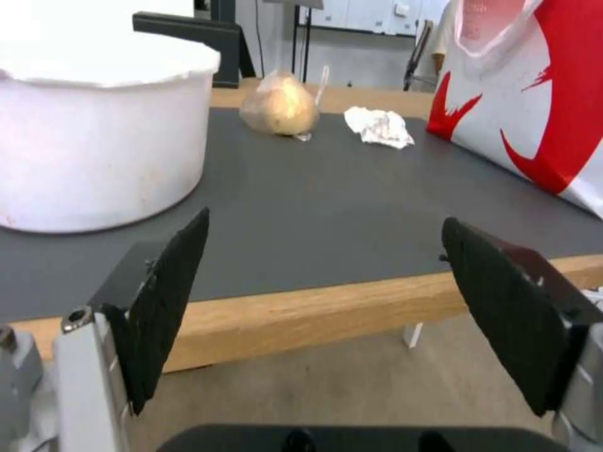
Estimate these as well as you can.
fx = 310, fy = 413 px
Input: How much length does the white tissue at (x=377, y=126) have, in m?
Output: I'd say 0.105 meters.
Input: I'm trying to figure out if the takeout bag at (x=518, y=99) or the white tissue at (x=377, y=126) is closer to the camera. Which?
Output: The takeout bag is the nearer one.
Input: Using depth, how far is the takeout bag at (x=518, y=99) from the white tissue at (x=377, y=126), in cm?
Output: Best guess: 18.1 centimeters.
